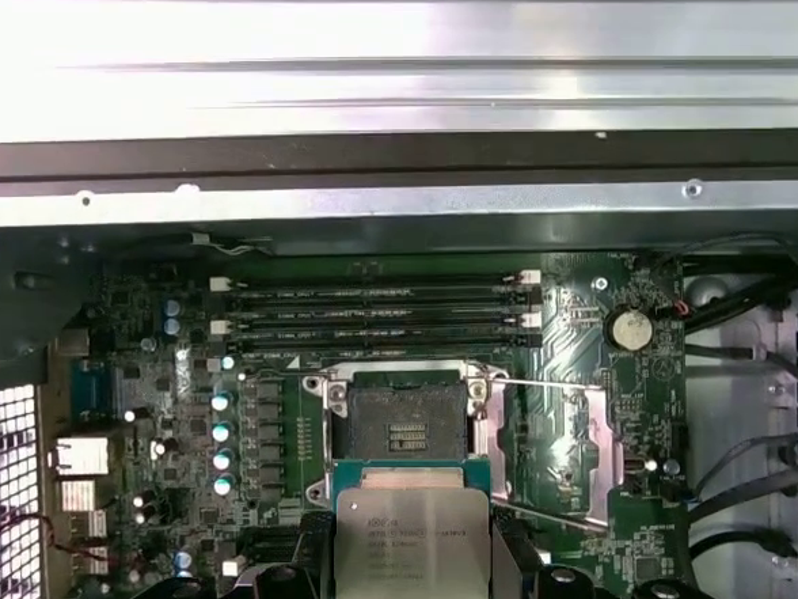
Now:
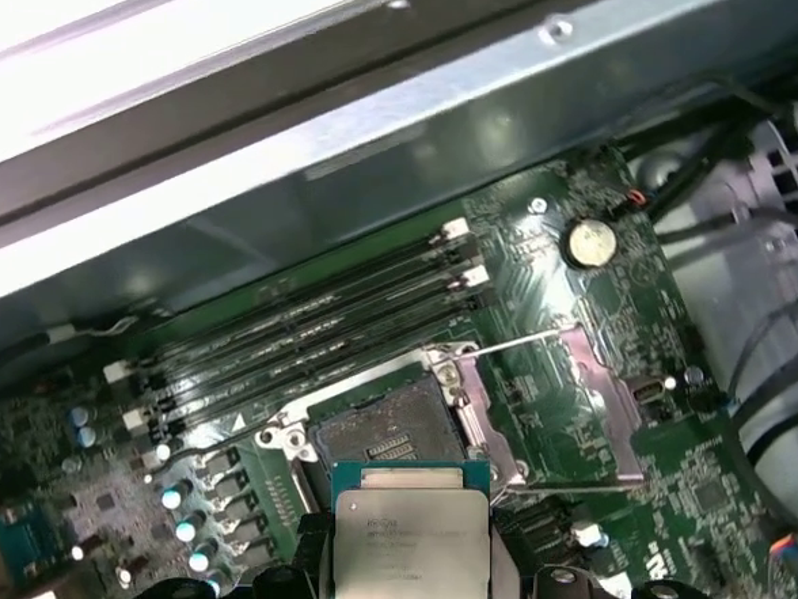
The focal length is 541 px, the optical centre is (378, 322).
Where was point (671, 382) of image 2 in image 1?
[652, 465]
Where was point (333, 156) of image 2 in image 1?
[521, 212]
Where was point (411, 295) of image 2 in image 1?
[473, 315]
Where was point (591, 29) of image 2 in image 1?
[715, 195]
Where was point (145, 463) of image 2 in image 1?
[208, 366]
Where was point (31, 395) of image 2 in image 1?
[139, 277]
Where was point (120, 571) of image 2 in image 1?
[155, 444]
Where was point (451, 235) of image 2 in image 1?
[524, 280]
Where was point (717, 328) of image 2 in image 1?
[704, 437]
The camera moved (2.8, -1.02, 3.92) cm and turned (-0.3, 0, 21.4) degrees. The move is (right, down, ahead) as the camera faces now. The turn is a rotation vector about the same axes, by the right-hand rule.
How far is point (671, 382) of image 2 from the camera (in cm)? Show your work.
In image 1: (652, 465)
Lens distortion: small
Without the rotation = (652, 465) rotated by (0.3, 0, -21.4) degrees = (685, 352)
Parallax in y = 352 - 382 = -30 px
Pixels from centre = 352 - 322 = 30 px
Depth = (focal length * move down - pixels from centre * move ahead) / parallax = (541 * (-1.02) - 30 * 3.92) / (-30) = (-551.82 - 117.6) / (-30) = -669.42 / (-30) = 22.3 cm
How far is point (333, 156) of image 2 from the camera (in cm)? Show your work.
In image 1: (521, 212)
Lens distortion: small
Without the rotation = (521, 212) rotated by (0.3, 0, -21.4) degrees = (471, 164)
Parallax in x = 471 - 333 = 138 px
Pixels from centre = 471 - 378 = 93 px
Depth = (focal length * move right - pixels from centre * move ahead) / parallax = (541 * 2.8 - 93 * 3.92) / 138 = (1514.8 - 364.56) / 138 = 1150.24 / 138 = 8.3 cm
